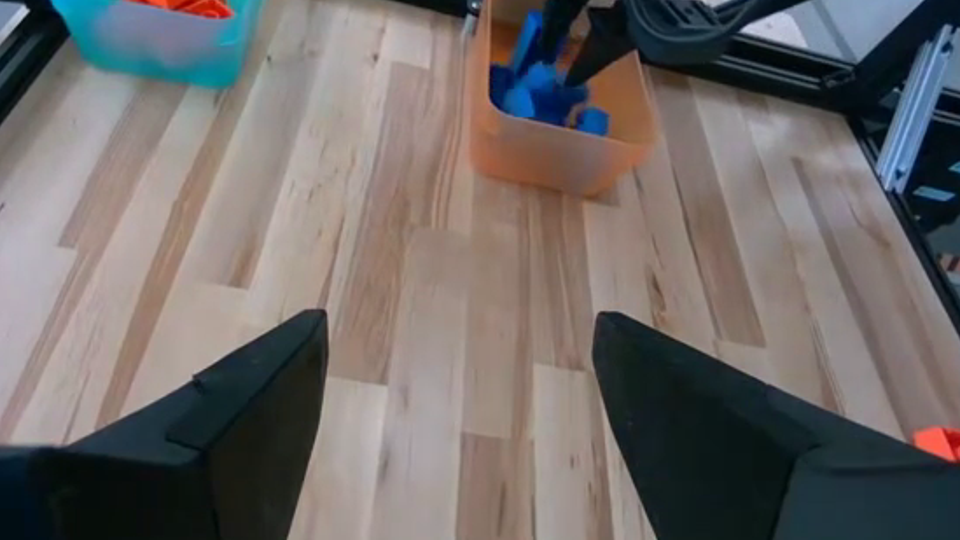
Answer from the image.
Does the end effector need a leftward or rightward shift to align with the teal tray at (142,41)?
Left.

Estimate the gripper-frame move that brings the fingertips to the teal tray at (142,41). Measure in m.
Left by 0.205 meters, up by 0.053 meters, forward by 0.320 meters.

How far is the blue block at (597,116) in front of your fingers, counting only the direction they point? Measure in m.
~0.366 meters.

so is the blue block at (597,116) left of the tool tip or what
No.

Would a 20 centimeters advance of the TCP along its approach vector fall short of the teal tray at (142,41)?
Yes.

